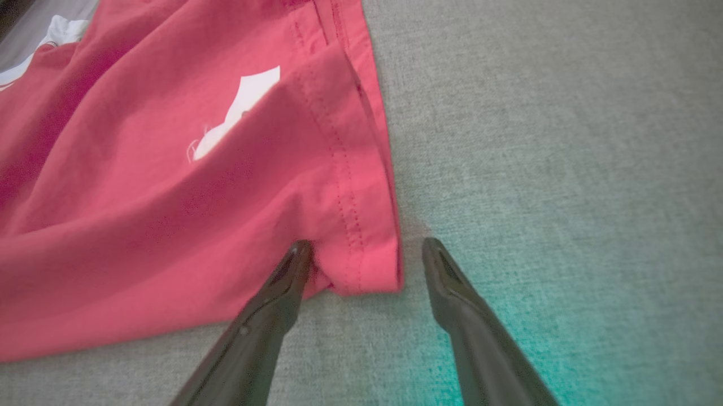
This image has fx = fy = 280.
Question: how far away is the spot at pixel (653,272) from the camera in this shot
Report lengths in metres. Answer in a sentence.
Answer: The z-distance from the camera to the spot at pixel (653,272) is 0.088 m.

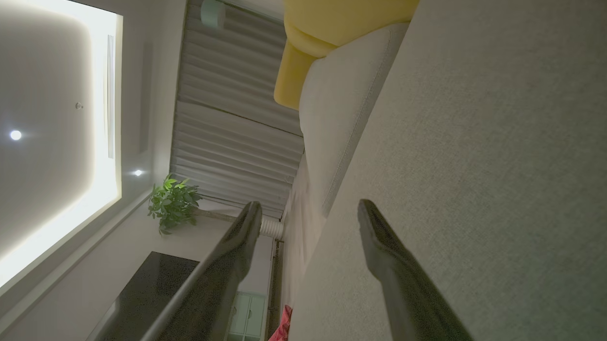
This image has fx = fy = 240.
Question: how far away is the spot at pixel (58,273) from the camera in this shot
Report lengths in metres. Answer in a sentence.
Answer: The z-distance from the camera to the spot at pixel (58,273) is 2.287 m.

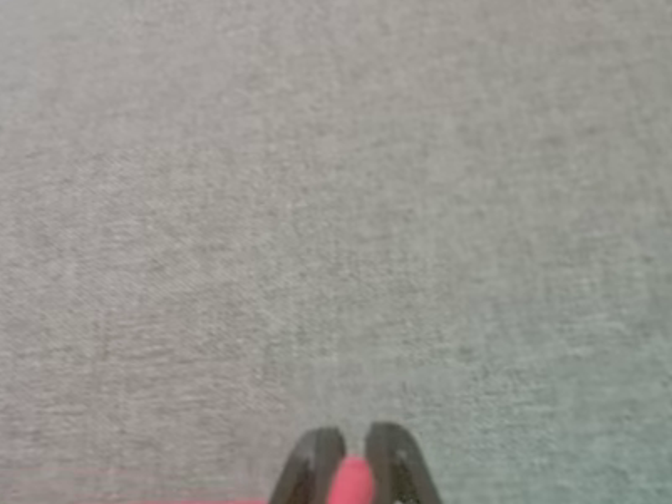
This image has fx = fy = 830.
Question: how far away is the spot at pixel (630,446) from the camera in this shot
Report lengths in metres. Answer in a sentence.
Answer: The z-distance from the camera to the spot at pixel (630,446) is 0.129 m.

